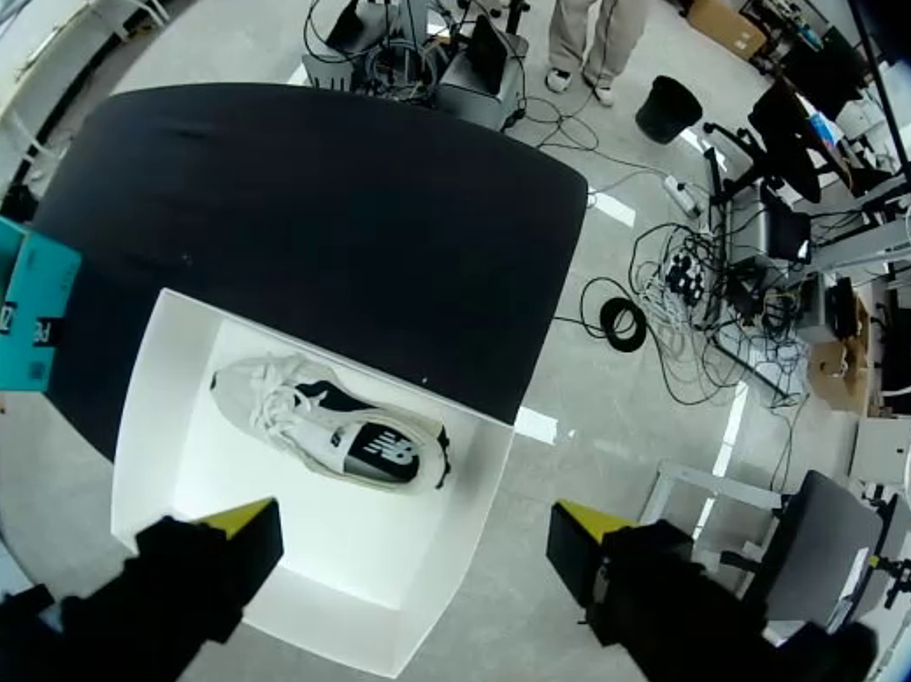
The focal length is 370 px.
Query: Which of the shoebox at 371,570 and the shoe at 288,402 is at the greater distance from the camera?
Result: the shoebox
Query: For a 46 mm opening, is the shoe at 288,402 narrow enough? Reply YES or NO.
Result: NO
